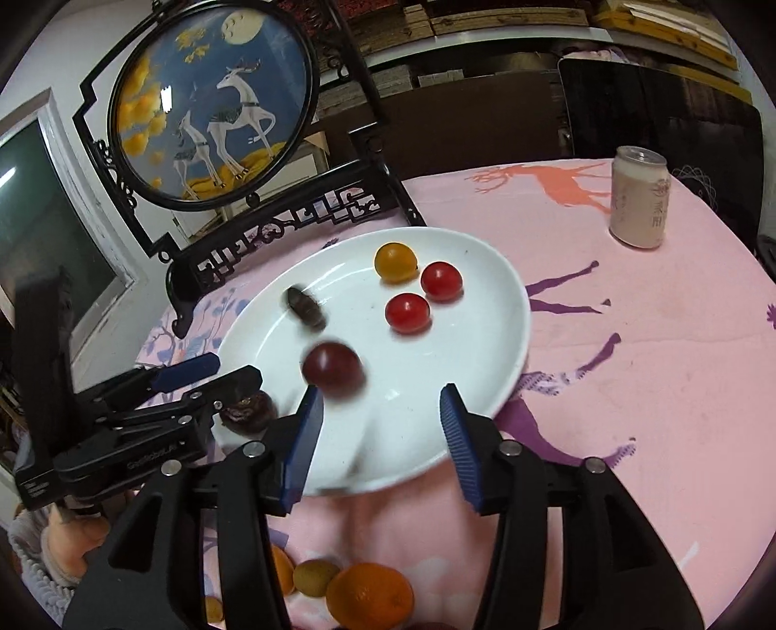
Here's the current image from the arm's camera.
Input: What gripper opening do I need for the round red tomato at column 408, row 313 (cm)? Answer in JSON.
Output: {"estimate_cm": 3}
Input: How far into the scene is the round red tomato at column 408, row 313, counting from the camera (cm)? Answer in JSON.
Output: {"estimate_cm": 21}
Input: Which object has the greater depth, the plate at column 383, row 436 or the drink can? Answer in JSON.
Output: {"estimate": "drink can"}
Input: How far from the plate at column 383, row 436 is the round red tomato at column 408, row 313 (cm)? Answer in JSON.
Output: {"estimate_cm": 9}
